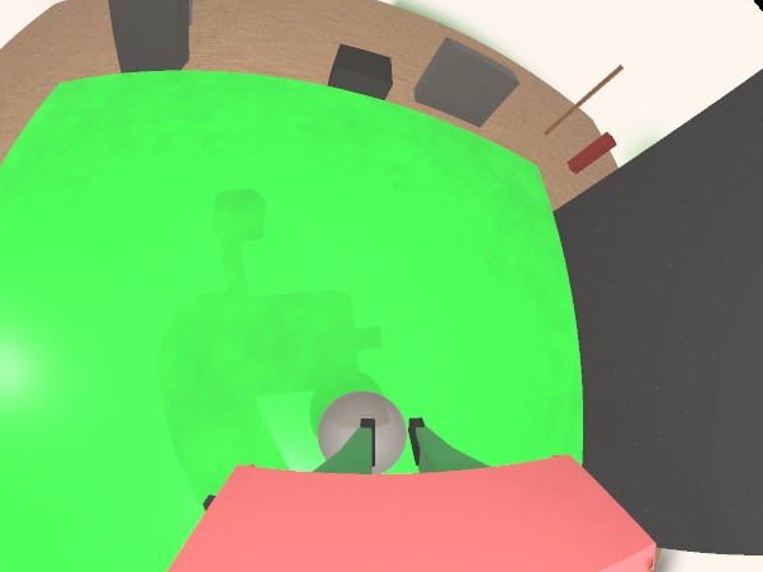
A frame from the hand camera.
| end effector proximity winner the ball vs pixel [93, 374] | the ball |
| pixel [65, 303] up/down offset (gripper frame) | up by 6.0cm |
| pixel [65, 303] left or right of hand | left |
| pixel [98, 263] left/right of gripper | left |
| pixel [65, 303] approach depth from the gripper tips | 4.3cm |
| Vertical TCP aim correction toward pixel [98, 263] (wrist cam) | up |
